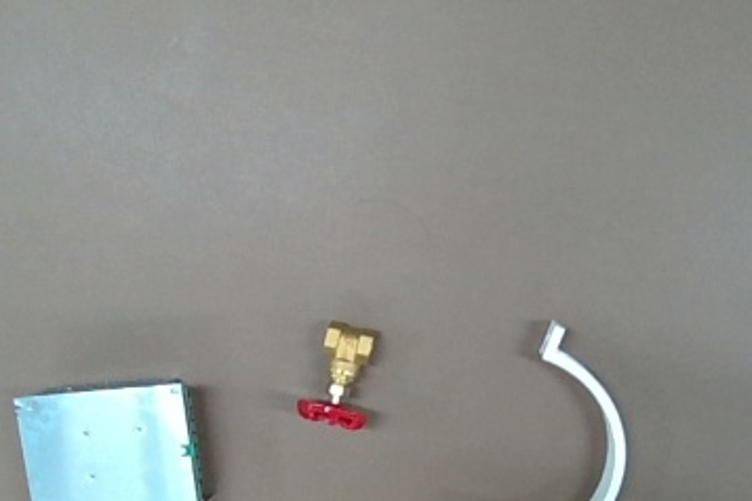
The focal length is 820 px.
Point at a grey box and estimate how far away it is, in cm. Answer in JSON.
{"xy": [108, 449], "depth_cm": 60.3}
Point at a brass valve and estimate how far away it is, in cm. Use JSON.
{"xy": [346, 344], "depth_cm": 58.8}
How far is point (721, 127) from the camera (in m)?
0.564
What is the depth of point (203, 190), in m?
0.603
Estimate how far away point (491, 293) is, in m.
0.596
